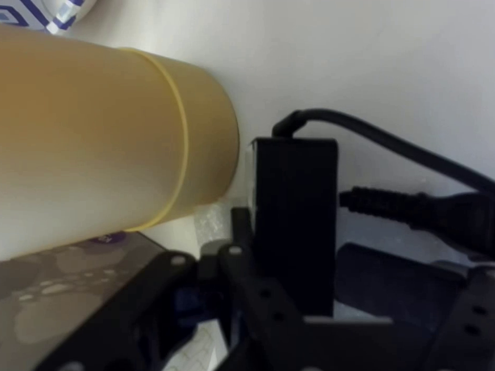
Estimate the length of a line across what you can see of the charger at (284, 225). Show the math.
Real size ≈ 3.1 cm
Edge pixels: (251, 225), (336, 227)
Size in the image = sqrt((336 - 251)^2 + (227 - 225)^2) = 85 px
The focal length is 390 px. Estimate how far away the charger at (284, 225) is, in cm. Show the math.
Distance = focal length * real size / size in the image = 390 * 3.1 / 85 = 14.2 cm
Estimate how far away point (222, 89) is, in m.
0.201
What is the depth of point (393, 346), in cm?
8.4
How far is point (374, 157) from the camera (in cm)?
16.8
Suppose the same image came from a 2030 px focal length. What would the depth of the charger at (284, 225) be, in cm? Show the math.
Distance = focal length * real size / size in the image = 2030 * 3.1 / 85 = 74.0 cm
